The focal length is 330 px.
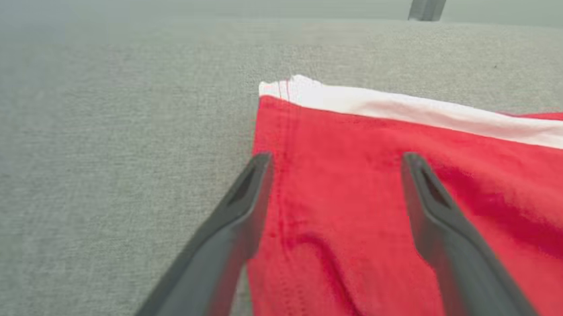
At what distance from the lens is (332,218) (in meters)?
0.151

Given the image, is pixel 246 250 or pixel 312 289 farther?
pixel 312 289

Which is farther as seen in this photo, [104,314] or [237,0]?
[237,0]

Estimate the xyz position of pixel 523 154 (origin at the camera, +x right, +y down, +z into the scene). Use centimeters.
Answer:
(13.3, -0.2, 16.5)

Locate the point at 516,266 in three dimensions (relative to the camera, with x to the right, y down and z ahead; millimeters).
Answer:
(105, 49, 135)

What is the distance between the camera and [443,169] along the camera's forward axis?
161 millimetres

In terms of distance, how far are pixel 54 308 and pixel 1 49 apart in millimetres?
264

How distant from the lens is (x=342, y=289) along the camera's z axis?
0.130 meters

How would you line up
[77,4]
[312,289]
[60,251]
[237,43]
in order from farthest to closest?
[77,4]
[237,43]
[60,251]
[312,289]

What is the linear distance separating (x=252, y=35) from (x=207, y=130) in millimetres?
137

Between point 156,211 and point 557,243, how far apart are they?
194mm

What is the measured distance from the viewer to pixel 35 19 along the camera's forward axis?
61.5 centimetres

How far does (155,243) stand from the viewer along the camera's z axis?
166 millimetres

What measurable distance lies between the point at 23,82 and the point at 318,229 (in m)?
0.258

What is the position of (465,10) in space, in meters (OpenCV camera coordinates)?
(0.379, -0.307, 0.621)

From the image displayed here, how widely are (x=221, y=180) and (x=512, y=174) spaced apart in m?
0.156

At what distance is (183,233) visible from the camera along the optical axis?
0.168 m

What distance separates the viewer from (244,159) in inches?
7.79

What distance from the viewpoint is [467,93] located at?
0.238 metres

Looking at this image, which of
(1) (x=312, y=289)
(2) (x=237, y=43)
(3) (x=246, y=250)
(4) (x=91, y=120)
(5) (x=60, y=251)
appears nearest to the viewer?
(3) (x=246, y=250)

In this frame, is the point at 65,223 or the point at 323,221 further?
the point at 65,223

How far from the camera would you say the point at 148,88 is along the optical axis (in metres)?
0.248
